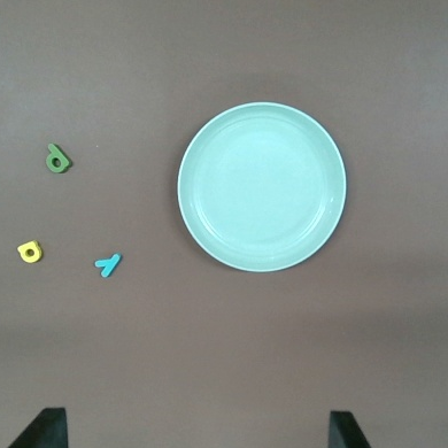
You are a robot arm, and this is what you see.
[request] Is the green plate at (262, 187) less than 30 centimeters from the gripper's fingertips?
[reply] no
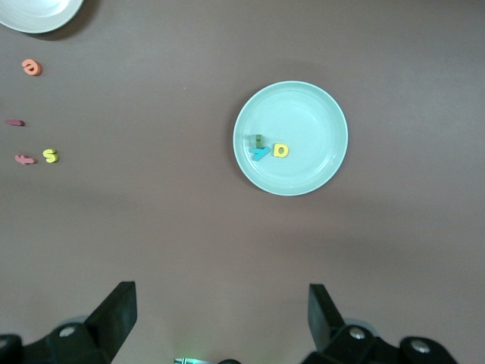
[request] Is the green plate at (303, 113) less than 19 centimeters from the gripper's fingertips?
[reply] no
